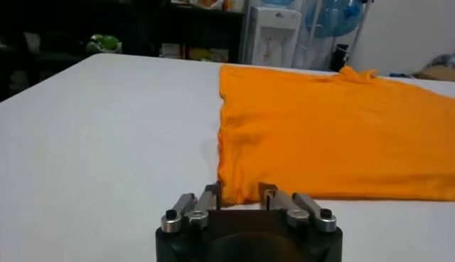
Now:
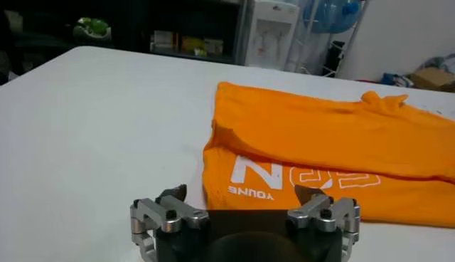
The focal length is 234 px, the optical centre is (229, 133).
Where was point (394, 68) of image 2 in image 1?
[400, 68]
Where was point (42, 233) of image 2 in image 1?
[80, 199]
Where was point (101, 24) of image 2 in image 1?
[112, 40]
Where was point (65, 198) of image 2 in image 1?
[97, 172]
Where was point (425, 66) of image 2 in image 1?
[432, 64]
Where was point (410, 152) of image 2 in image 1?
[420, 132]
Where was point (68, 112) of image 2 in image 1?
[93, 106]
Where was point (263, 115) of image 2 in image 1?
[273, 104]
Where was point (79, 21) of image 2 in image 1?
[92, 37]
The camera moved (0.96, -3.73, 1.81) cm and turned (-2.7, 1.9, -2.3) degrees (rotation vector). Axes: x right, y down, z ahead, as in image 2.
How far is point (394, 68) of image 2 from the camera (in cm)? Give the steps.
Same point in image 1: (400, 68)
Lens distortion: small
With the camera's turn undone = (400, 68) rotated by (2.7, -1.9, 2.3) degrees = (393, 64)
Shift in y = 64 - 68 = -4 px, too small to triangulate
Depth by eye ≈ 213.6 cm
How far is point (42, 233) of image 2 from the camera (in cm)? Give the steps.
Same point in image 1: (80, 199)
Lens distortion: small
With the camera's turn undone = (80, 199) rotated by (2.7, -1.9, 2.3) degrees = (68, 182)
Shift in y = 182 - 233 = -51 px
Pixels from centre = 182 - 133 = 49 px
Depth = (focal length · move down - pixels from centre · move ahead) / shift = (234 · (-3.73) - 49 · 1.81) / (-51) = (-872.82 - 88.69) / (-51) = -961.51 / (-51) = 18.9 cm
